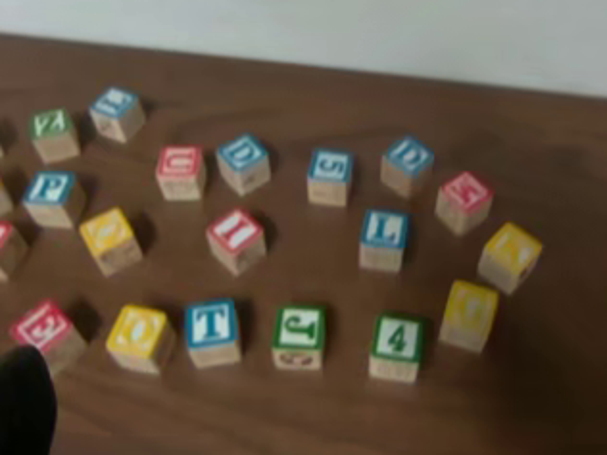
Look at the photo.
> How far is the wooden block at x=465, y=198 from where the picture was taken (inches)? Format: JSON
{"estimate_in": 18.0}
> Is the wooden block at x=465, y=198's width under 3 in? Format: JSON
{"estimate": true}
